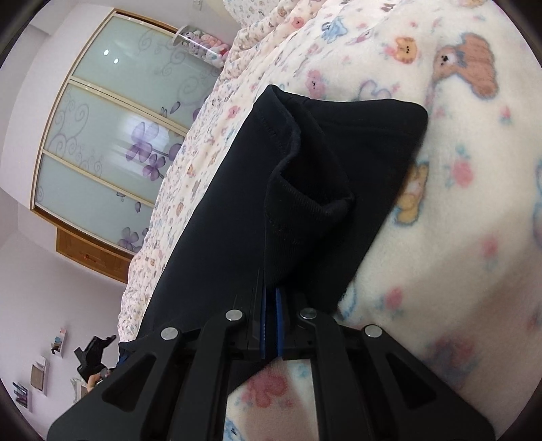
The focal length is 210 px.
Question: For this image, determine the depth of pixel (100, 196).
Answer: about 1.78 meters

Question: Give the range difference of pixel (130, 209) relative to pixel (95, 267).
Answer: about -0.55 meters

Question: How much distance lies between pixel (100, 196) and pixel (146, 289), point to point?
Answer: about 2.07 meters

